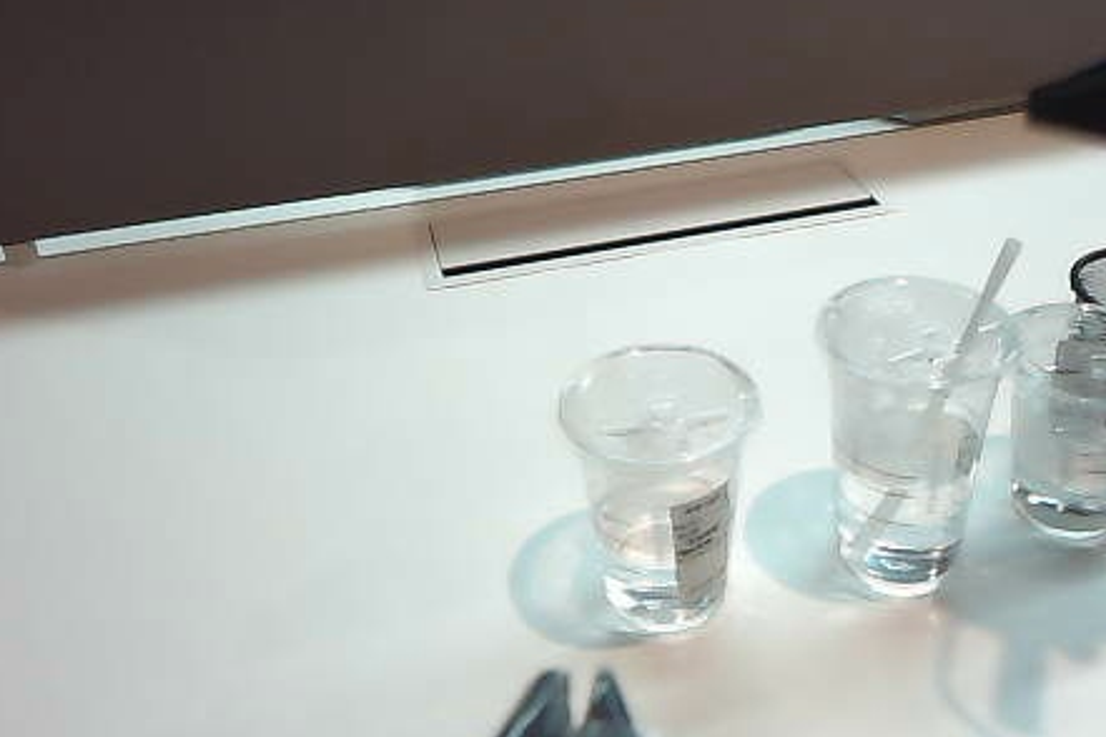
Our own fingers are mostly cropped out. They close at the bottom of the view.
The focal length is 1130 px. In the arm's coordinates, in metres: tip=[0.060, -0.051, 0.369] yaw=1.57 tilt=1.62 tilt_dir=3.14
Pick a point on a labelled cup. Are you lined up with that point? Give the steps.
Labelled cup: pixel (658, 419)
Where the gripper would land if lowered straight down: below the picture
Error right in the picture ≈ -0.019 m
Error up in the picture ≈ 0.373 m
Picture right, in the arm's axes = (cos(yaw), sin(yaw)) = (cos(1.57), sin(1.57)) = (0.001, 1.000)
Picture up, in the arm's axes = (-sin(yaw), cos(yaw)) = (-1.000, 0.001)
Move = error right * picture right + error up * picture up = -0.019 * (0.001, 1.000) + 0.373 * (-1.000, 0.001) = (-0.373, -0.019) m
New position = tip + move = (0.060, -0.051) + (-0.373, -0.019) = (-0.313, -0.070) m
Length of the move = sqrt((-0.373)^2 + (-0.019)^2) = 0.373 m
Lined up (within 0.02 m)? 0.373 >= 0.02, so no
